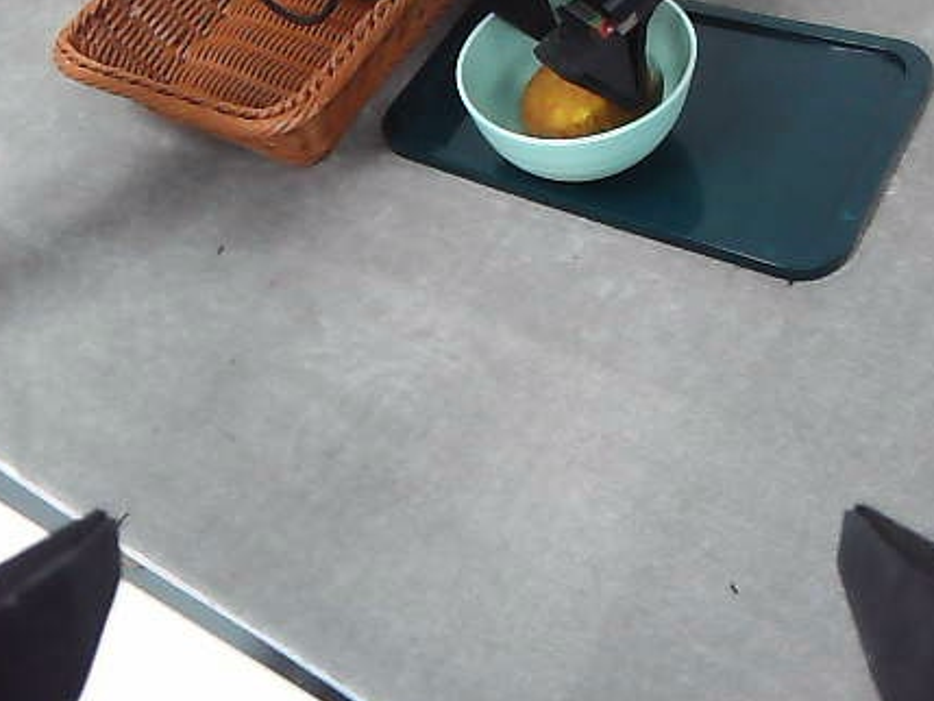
The mint-teal bowl at x=497, y=66: nearer than 70 cm to the end effector's fingertips? (yes/no)
Answer:
Yes
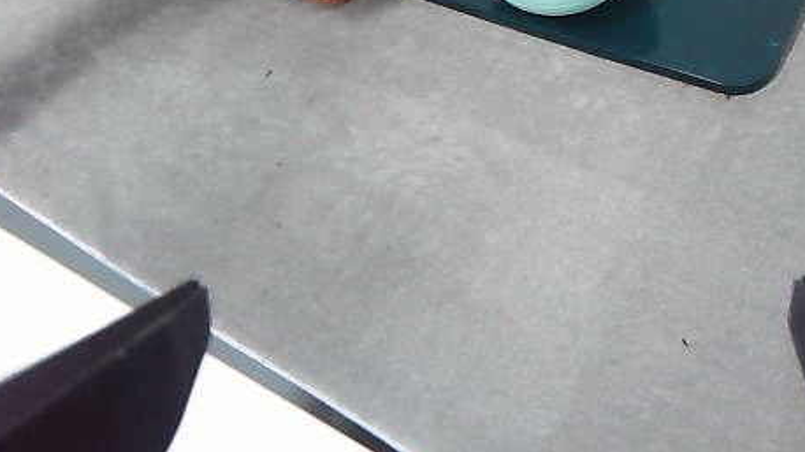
The dark tray at x=709, y=11: nearer than 20 cm to the end effector's fingertips? (yes/no)
Answer:
No
